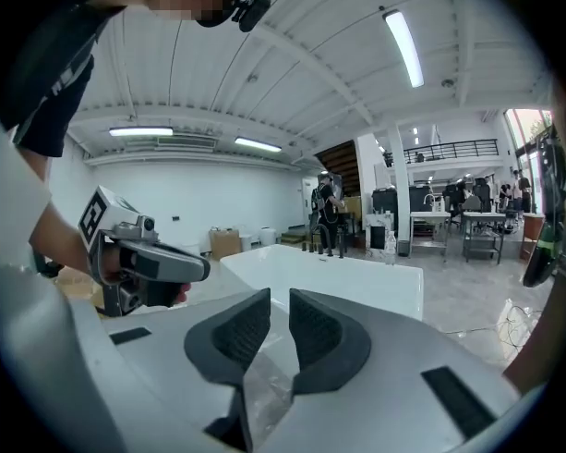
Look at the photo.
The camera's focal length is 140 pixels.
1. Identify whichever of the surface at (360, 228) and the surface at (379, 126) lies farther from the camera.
the surface at (360, 228)
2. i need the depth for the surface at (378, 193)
274cm
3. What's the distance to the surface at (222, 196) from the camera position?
361cm
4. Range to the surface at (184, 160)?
287cm
